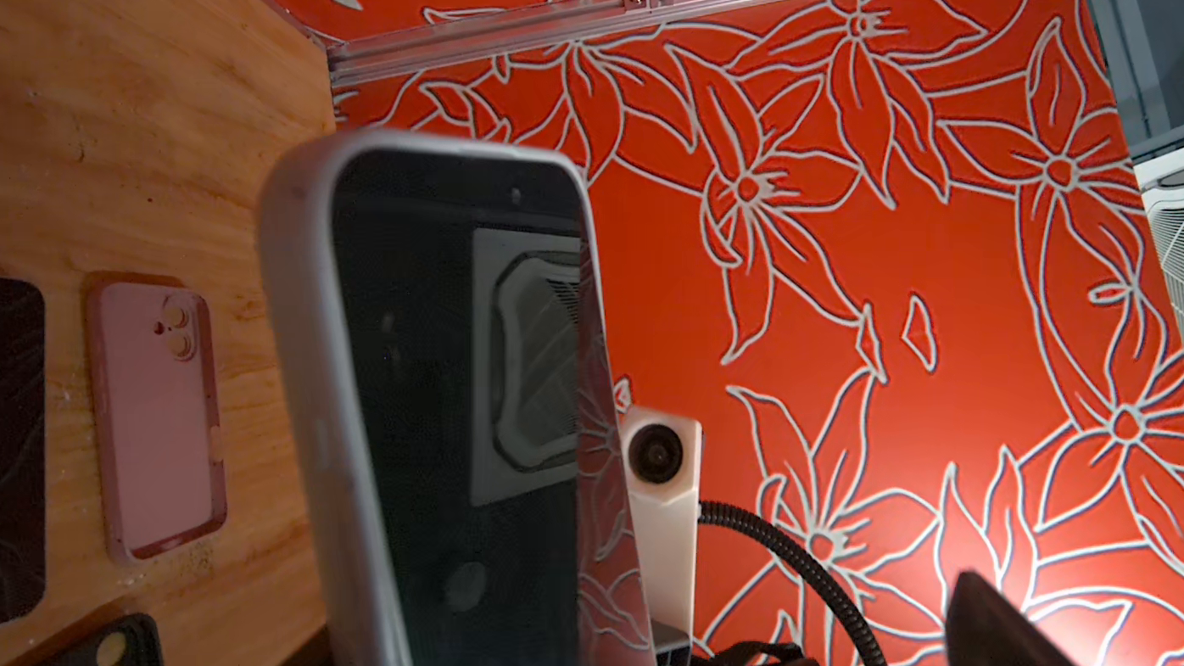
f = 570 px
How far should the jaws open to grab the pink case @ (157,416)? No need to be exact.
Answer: 0.07 m
